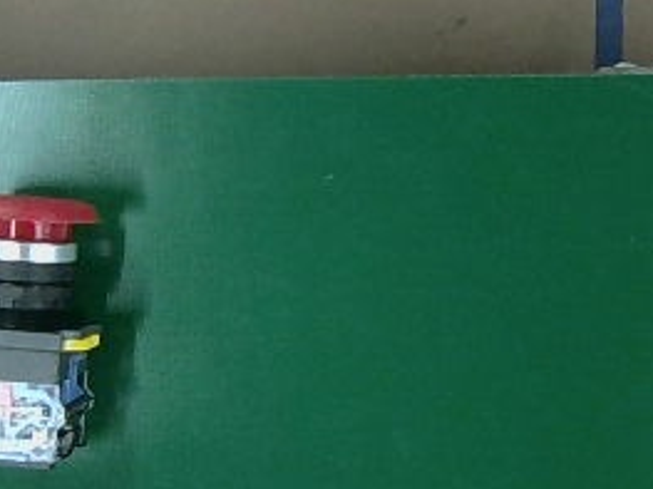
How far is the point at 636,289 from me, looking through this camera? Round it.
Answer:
The point at 636,289 sits about 35 cm away.
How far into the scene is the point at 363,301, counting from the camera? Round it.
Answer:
36 cm.
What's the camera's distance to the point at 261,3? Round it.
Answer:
Roughly 44 cm from the viewpoint.
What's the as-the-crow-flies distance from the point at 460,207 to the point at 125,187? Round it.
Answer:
Best guess: 10 cm.
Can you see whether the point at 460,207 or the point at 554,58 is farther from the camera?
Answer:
It's the point at 554,58.
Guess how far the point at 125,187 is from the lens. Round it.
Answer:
Roughly 37 cm from the viewpoint.
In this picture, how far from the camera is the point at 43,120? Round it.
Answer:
It's roughly 37 cm from the lens.
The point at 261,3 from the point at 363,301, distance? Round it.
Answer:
Close to 14 cm.
